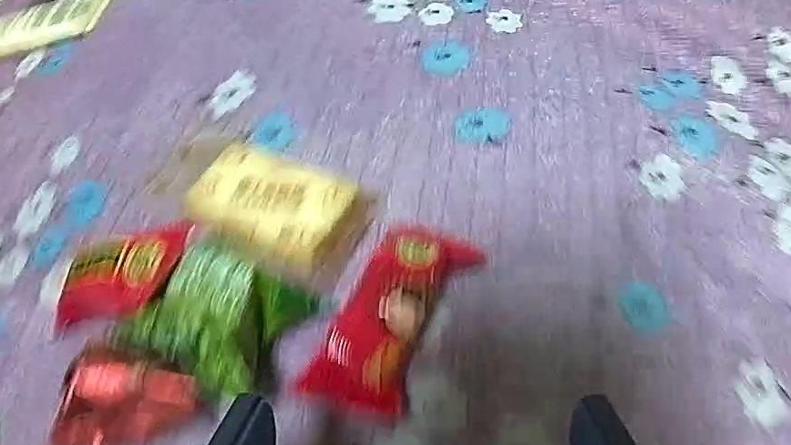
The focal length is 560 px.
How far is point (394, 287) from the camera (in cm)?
16.2
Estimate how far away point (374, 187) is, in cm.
20.5
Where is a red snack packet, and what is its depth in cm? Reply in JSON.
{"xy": [360, 366], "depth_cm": 15.2}
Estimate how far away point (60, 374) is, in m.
0.168
